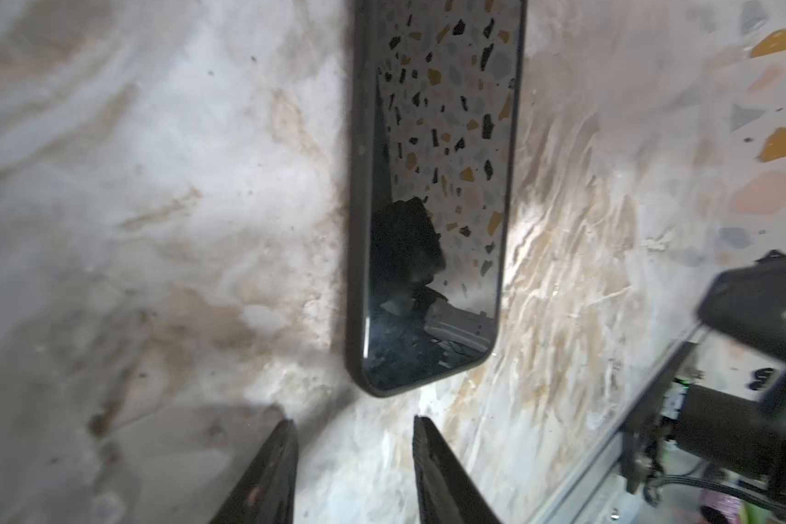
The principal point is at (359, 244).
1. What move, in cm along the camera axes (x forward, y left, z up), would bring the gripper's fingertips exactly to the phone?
[1.4, -2.9, 7.5]
